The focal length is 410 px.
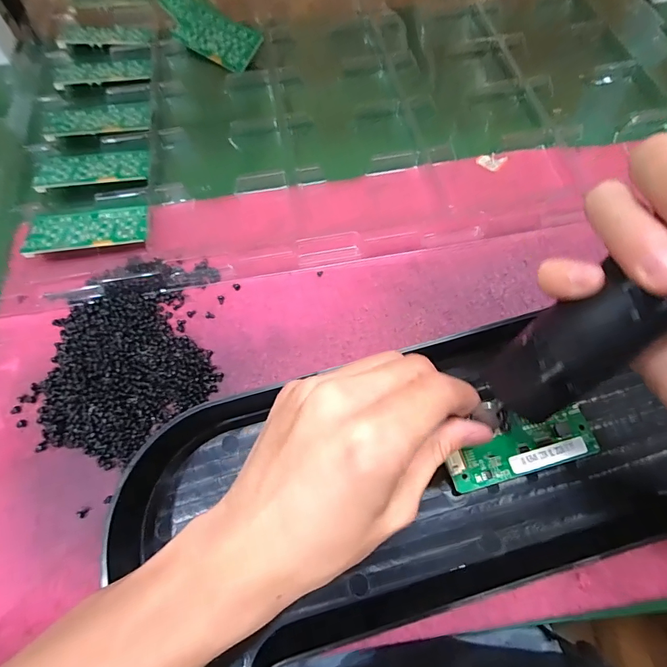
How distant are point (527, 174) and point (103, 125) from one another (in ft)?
1.267

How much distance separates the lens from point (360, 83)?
43.2cm

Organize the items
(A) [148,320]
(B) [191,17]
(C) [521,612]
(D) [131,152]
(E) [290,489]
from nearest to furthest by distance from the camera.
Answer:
(E) [290,489] → (C) [521,612] → (A) [148,320] → (D) [131,152] → (B) [191,17]

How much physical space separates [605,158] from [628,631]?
2.491 feet

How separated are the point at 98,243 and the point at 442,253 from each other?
0.271 meters

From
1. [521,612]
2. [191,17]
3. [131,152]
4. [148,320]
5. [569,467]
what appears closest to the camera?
[521,612]

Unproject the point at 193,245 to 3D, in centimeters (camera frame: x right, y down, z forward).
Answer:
(-11.5, -7.2, 34.1)

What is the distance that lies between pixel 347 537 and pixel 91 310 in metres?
0.257

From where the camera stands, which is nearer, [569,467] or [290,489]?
[290,489]

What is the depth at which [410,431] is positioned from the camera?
0.151m

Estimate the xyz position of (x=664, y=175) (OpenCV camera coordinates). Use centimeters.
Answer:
(10.3, -4.9, 13.0)

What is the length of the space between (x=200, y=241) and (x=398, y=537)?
26.5 centimetres

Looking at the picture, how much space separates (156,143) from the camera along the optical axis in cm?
37.4

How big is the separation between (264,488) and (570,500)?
0.202m

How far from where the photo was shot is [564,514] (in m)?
0.254

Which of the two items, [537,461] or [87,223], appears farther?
[87,223]

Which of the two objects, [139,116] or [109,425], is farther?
[139,116]

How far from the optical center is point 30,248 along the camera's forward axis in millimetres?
319

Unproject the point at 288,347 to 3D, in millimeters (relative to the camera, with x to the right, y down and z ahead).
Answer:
(-33, 10, 304)

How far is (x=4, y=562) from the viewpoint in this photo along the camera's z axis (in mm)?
249

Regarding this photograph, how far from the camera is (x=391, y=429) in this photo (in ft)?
0.481

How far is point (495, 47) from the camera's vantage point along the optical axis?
0.428m

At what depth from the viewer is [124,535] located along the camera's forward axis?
229mm
